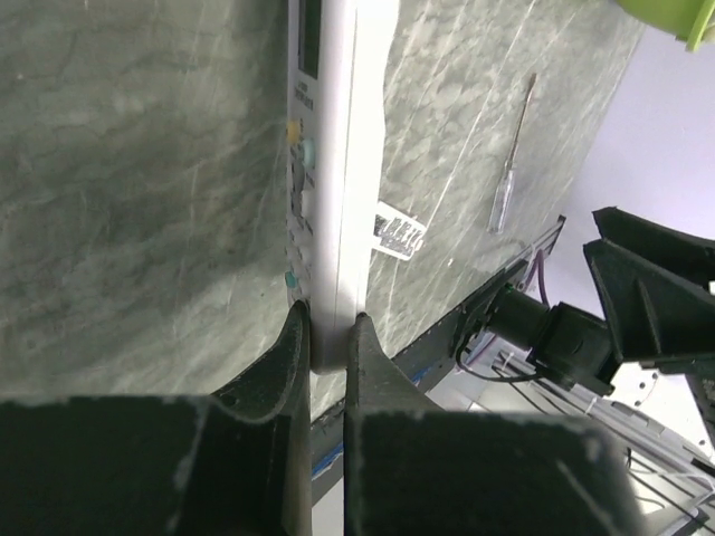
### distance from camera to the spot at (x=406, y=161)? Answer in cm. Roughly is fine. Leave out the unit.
23

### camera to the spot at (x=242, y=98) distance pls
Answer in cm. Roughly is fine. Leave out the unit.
13

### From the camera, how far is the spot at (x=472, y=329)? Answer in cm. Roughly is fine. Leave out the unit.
50

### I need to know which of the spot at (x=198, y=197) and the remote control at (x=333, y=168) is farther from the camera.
spot at (x=198, y=197)

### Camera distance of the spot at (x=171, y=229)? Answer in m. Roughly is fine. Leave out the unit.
0.13

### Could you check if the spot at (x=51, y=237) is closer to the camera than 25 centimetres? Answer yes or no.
Yes

